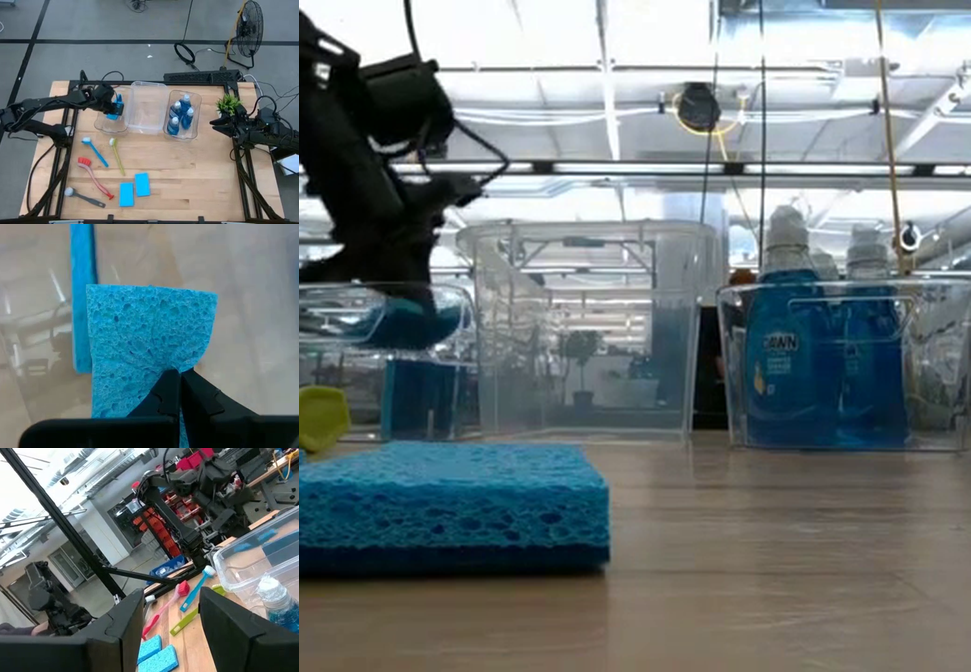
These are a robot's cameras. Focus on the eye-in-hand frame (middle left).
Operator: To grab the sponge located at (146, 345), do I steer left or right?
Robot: I'd say left.
